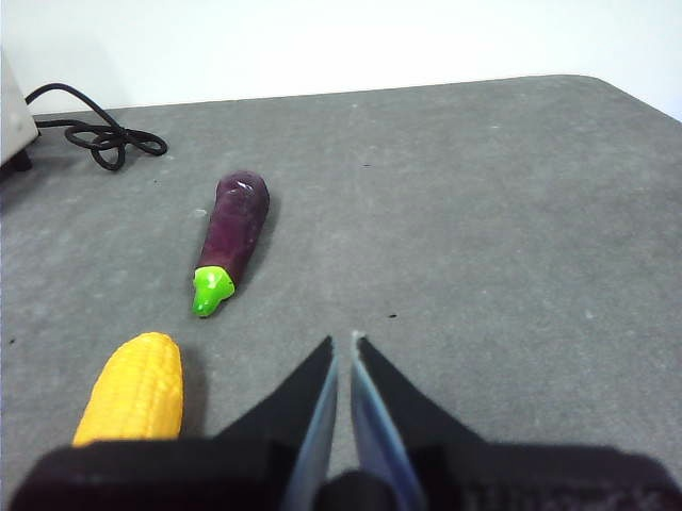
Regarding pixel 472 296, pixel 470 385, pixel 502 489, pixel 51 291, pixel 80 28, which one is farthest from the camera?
pixel 80 28

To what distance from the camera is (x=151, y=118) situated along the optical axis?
675 mm

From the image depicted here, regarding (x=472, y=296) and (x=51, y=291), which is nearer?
(x=472, y=296)

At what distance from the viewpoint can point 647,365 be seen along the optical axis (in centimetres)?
27.2

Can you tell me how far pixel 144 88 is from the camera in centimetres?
70.8

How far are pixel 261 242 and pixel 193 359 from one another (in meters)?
0.13

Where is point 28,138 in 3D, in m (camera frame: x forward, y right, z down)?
(0.533, -0.355, -0.127)

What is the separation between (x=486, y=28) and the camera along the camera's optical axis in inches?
27.46

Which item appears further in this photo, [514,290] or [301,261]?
[301,261]

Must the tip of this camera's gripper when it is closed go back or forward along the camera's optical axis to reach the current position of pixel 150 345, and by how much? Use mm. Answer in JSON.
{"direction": "forward", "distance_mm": 120}

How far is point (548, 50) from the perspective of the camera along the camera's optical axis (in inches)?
28.45

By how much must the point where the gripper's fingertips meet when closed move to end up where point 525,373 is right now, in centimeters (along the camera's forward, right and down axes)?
(13.8, 9.9, 4.2)

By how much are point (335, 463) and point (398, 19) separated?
62.8cm

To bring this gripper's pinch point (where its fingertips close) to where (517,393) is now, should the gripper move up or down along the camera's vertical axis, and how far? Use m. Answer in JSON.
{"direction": "down", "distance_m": 0.050}

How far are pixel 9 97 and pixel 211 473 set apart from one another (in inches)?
23.50

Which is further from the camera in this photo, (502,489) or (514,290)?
(514,290)

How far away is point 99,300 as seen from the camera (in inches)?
13.44

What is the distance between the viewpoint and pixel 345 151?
547 millimetres

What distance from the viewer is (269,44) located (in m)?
0.69

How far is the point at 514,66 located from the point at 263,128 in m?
0.40

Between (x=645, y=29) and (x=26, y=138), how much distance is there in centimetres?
84.0

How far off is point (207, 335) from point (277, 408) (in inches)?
9.19

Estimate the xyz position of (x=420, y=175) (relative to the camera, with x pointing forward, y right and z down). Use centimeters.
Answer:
(48.7, 7.2, -8.0)

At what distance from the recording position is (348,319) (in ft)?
1.03

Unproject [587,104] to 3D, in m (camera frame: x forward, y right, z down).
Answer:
(0.634, 0.312, -0.196)

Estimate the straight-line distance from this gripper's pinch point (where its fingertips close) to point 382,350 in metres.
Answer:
0.16

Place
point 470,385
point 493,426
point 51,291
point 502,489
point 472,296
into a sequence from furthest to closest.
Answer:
point 51,291
point 472,296
point 470,385
point 493,426
point 502,489
